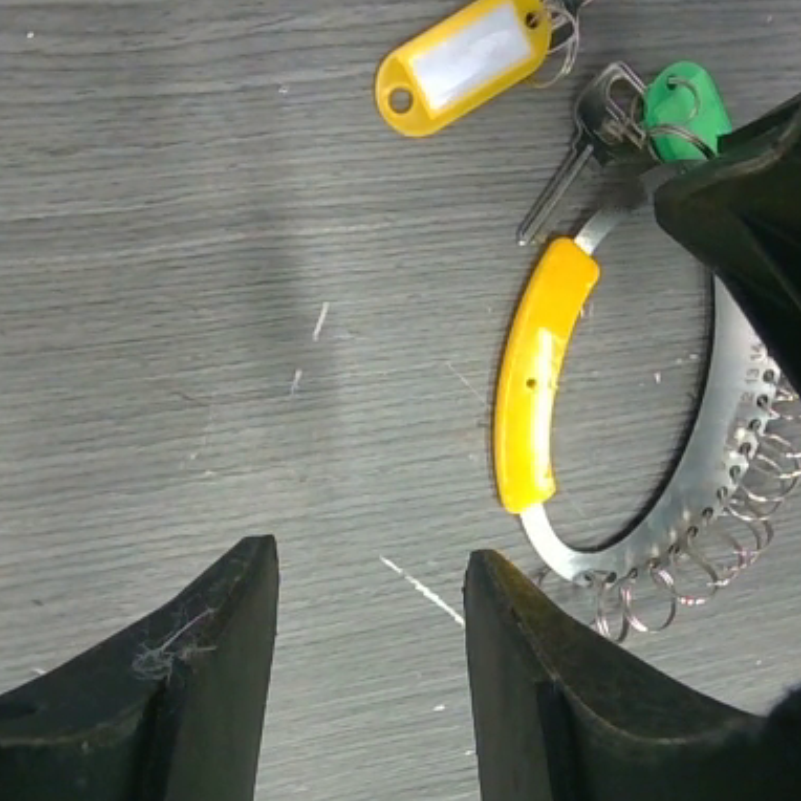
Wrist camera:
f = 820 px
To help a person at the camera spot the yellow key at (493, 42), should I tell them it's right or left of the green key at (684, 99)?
left
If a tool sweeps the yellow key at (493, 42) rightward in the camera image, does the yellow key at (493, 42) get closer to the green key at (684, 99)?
yes
